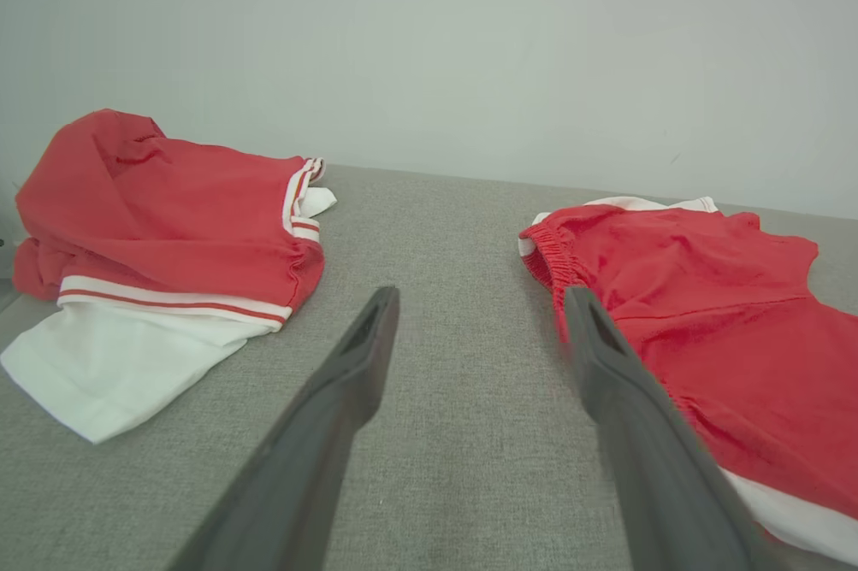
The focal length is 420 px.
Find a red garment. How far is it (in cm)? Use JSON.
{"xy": [167, 227], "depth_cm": 27.2}
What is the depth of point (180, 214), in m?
0.28
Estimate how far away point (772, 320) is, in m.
0.29
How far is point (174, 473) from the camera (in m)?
0.18
